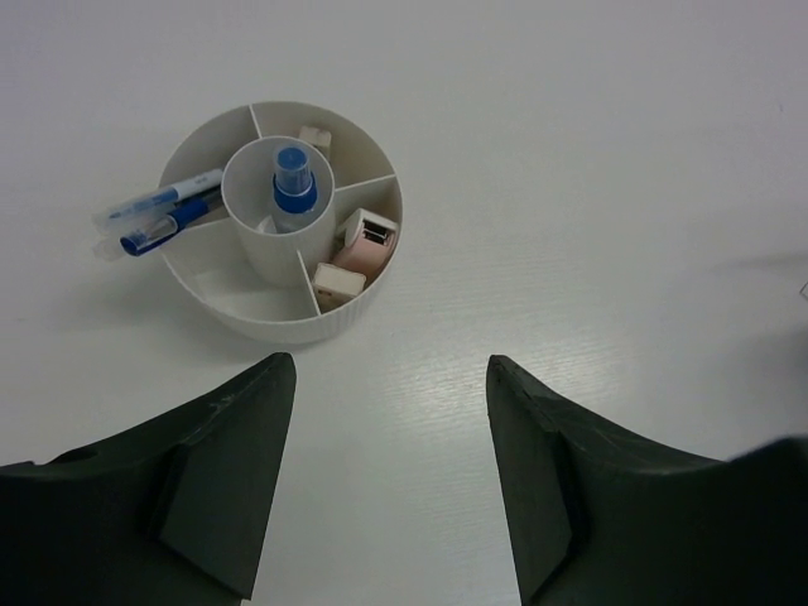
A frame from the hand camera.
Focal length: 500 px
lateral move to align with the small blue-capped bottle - Left 2.0 inches.
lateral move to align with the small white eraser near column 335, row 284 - Left 1.5 inches.
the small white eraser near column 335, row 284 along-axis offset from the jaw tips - 4.7 inches.
